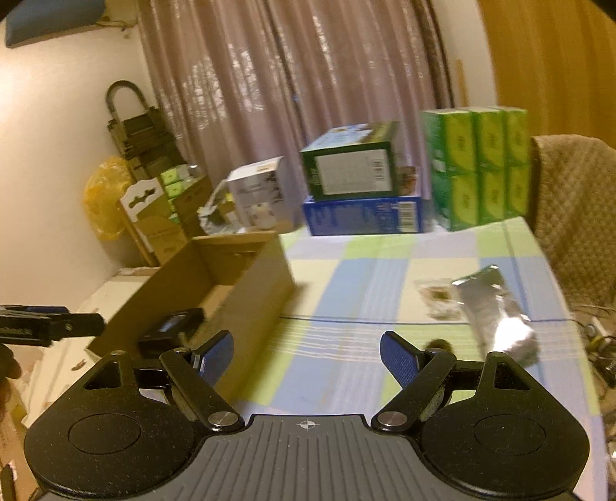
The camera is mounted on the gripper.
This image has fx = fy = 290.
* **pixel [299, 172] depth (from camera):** 1.717 metres.
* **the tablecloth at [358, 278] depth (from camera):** 0.550 metres.
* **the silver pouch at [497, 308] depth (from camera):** 0.337 metres.
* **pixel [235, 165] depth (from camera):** 1.808 metres.
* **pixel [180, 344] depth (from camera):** 0.413 metres.
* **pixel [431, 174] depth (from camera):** 0.591 metres.
